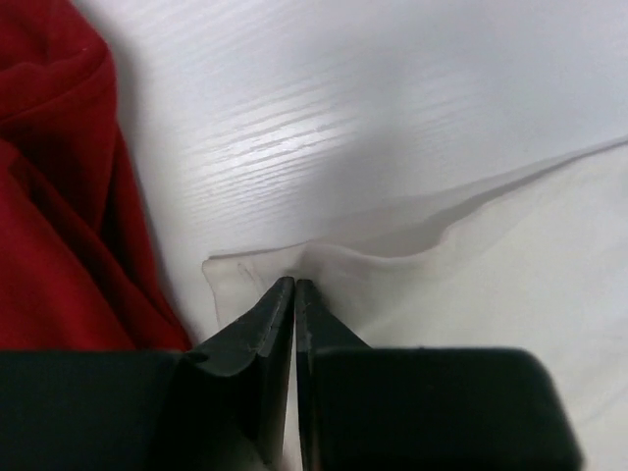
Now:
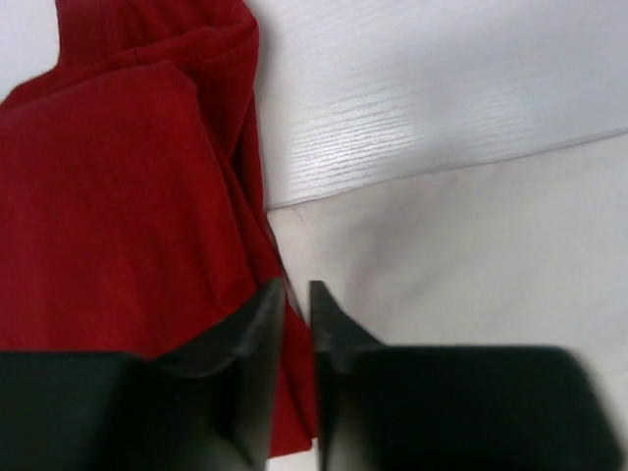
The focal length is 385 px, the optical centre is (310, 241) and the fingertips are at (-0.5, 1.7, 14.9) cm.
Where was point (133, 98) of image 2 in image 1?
out of view
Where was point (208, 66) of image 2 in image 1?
[39, 115]
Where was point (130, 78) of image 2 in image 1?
out of view
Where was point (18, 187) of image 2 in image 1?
out of view
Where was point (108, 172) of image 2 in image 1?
out of view
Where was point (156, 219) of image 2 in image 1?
out of view
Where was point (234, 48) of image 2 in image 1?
[72, 89]
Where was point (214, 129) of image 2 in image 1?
[65, 196]
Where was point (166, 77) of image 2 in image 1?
out of view
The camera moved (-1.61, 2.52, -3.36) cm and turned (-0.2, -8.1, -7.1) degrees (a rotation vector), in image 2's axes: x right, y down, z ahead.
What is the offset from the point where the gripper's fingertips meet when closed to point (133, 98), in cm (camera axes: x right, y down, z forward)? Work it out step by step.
Match in image 1: out of view, so can't triangulate
Depth by eye ≈ 14.0 cm
Right of the camera = (x − centre x) × depth ÷ focal length = (133 − 310) × 14.0 ÷ 385 = -6.4 cm
Down from the camera = (y − centre y) × depth ÷ focal length = (98 − 241) × 14.0 ÷ 385 = -5.2 cm
From the fingertips = (right, down, depth) − fingertips = (-6.4, -5.2, 14.0) − (-0.5, 1.7, 14.9) = (-5.9, -6.9, -0.9) cm
Between the fingers? no
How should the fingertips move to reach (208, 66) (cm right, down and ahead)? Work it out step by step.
Match in image 1: (39, 115)
Lens distortion: small
With the camera's turn undone = (39, 115) rotated by (0.2, 8.1, 7.1) degrees = (129, 97)
Shift in x = 129 − 208 = -79 px
Pixels from centre = 129 − 310 = -181 px
Depth = (focal length × move right − pixels from centre × move ahead) ÷ shift = (385 × (-1.61) − (-181) × (-3.36)) ÷ (-79) = (-619.85 − 608.16) ÷ (-79) = -1228.01 ÷ (-79) = 15.5 cm
Right of the camera = (x − centre x) × depth ÷ focal length = (208 − 310) × 15.5 ÷ 385 = -4.1 cm
Down from the camera = (y − centre y) × depth ÷ focal length = (66 − 241) × 15.5 ÷ 385 = -7.0 cm
From the fingertips = (right, down, depth) − fingertips = (-4.1, -7.0, 15.5) − (-0.5, 1.7, 14.9) = (-3.6, -8.7, 0.6) cm
Between the fingers? no
